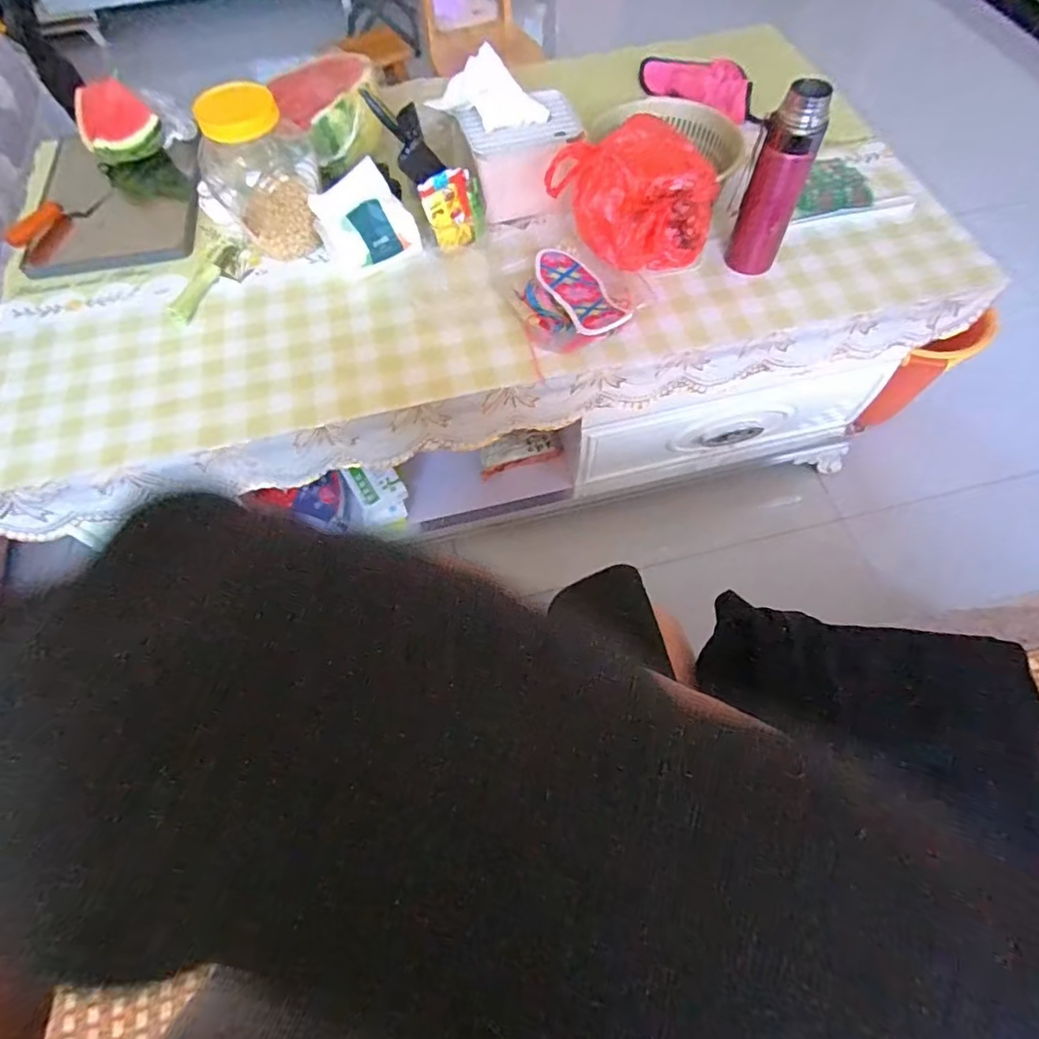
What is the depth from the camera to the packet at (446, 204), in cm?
78.8
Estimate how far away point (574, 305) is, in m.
0.684
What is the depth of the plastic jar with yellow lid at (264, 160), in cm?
75.8
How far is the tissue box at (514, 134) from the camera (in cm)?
82.6
